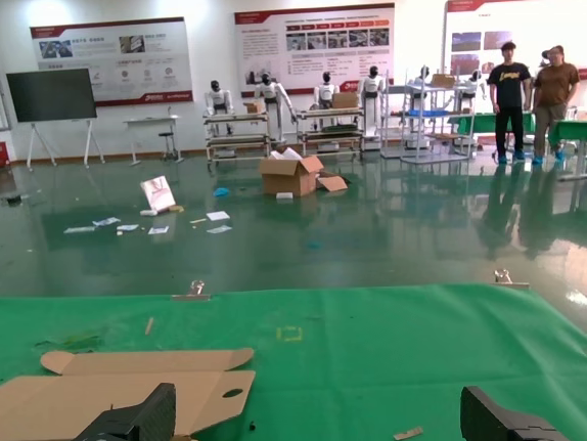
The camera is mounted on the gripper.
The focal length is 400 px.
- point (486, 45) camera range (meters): 6.38
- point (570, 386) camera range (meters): 0.48
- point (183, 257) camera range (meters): 3.19
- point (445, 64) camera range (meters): 6.58
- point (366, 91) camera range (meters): 6.79
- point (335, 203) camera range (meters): 4.46
